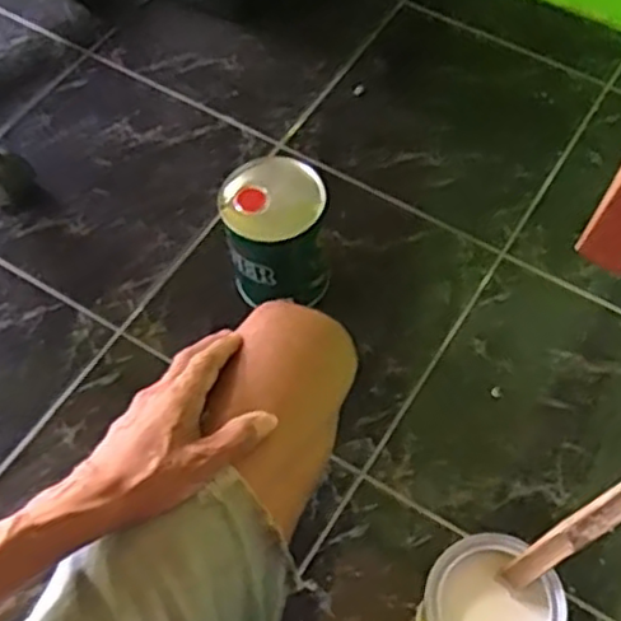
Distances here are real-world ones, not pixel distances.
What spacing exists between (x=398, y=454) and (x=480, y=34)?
59.6 centimetres

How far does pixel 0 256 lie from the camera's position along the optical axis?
988 mm

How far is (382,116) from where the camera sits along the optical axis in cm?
103.5

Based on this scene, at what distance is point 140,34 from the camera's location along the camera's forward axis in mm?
1140

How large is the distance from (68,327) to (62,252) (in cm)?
10.2

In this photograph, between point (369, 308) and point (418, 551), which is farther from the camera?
point (369, 308)

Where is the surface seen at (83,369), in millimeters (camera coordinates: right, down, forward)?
(-231, 60, 881)

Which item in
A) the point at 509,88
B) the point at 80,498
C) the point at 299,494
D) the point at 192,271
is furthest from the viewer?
the point at 509,88

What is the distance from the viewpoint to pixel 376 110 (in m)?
1.041

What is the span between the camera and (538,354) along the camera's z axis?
2.828 ft

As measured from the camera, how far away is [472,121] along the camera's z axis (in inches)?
40.15

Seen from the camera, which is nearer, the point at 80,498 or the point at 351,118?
the point at 80,498

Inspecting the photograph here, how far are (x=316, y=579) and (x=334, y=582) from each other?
0.053 feet

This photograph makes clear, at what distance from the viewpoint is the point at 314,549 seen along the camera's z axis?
777 millimetres

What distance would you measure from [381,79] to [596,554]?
2.030ft

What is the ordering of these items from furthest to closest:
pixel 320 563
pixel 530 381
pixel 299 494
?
pixel 530 381
pixel 320 563
pixel 299 494

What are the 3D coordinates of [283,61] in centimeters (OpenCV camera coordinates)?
(-3.4, -31.3, 106.5)

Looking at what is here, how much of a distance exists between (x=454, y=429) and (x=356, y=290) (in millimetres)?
183

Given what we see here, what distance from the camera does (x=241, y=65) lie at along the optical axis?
1093 mm

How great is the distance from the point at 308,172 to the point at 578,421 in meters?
0.364

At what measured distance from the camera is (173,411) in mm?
544

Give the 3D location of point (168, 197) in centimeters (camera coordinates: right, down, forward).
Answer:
(-16.3, -13.0, 98.6)

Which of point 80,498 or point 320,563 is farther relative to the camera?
point 320,563
